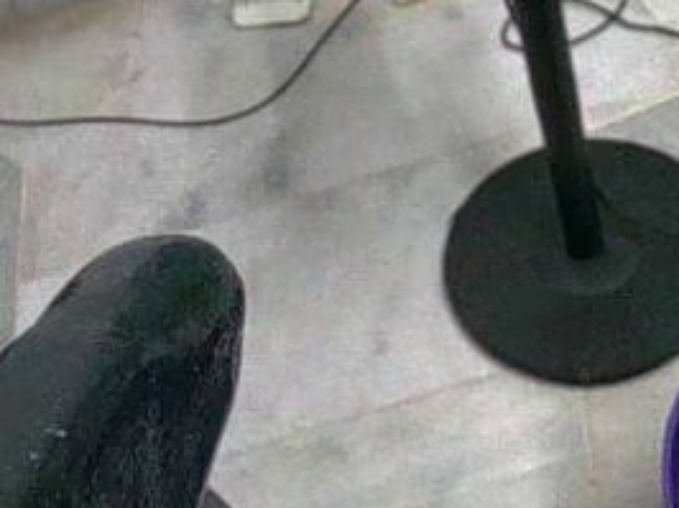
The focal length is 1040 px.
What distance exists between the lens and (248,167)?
1209 mm

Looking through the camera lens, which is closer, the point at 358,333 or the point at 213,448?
the point at 213,448

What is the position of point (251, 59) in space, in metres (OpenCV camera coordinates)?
(-0.106, -0.239, 1.305)

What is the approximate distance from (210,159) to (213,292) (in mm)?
1148

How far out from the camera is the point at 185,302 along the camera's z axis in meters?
0.090

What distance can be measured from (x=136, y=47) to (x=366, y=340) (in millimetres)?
562

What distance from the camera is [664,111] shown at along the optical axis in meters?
1.089

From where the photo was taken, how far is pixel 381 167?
3.794ft

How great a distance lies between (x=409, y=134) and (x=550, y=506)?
463 millimetres

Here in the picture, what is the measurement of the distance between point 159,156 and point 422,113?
1.028 feet

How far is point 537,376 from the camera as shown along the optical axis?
3.156 ft

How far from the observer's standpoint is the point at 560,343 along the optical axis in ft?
3.157

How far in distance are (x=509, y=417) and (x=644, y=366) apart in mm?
134

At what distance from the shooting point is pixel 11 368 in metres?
0.076

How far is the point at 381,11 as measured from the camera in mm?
1293

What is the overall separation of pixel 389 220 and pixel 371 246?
3.6 centimetres

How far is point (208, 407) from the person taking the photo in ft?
0.311

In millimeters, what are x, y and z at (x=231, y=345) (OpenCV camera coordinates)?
(-10, 9, 102)

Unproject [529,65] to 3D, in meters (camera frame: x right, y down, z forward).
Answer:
(0.152, -0.151, 0.816)

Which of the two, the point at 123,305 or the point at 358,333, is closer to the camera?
the point at 123,305
